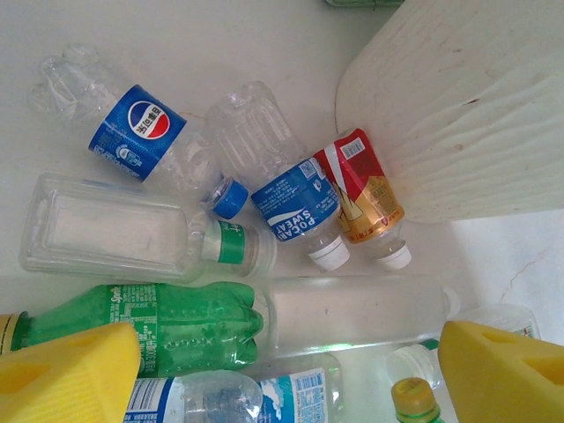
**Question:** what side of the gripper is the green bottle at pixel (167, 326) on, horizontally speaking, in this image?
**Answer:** left

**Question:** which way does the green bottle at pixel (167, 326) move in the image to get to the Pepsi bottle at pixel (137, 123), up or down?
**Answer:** up

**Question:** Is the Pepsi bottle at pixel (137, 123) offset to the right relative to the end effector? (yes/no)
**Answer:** no

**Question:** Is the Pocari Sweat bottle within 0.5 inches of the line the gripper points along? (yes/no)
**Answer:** no

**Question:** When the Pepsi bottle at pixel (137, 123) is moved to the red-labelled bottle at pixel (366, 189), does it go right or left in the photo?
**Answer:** right

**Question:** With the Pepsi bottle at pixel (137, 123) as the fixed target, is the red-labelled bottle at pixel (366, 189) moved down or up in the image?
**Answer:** up

